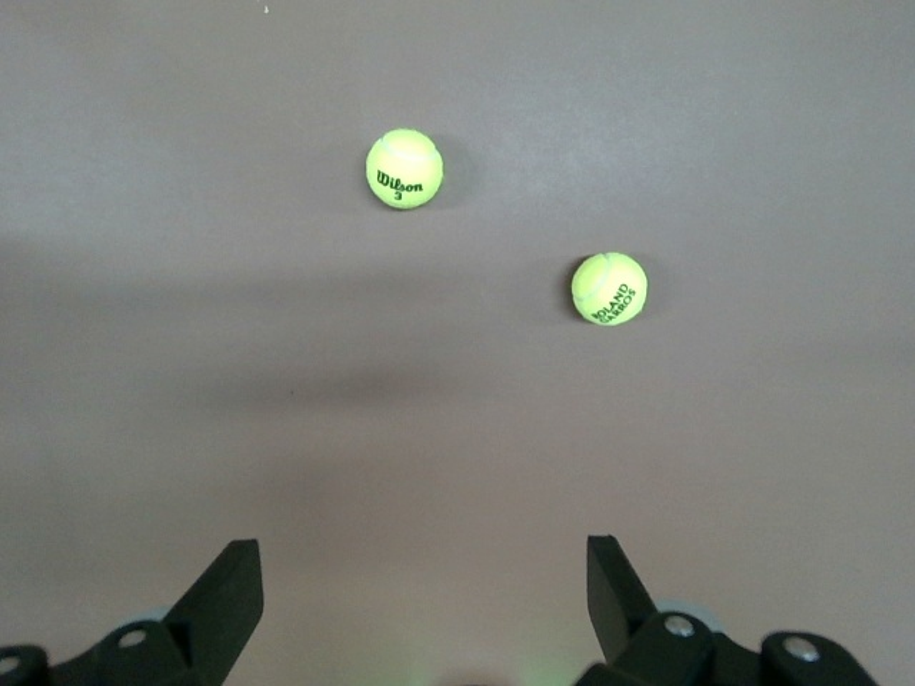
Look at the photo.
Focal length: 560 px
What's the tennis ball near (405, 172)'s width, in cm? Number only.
6.6

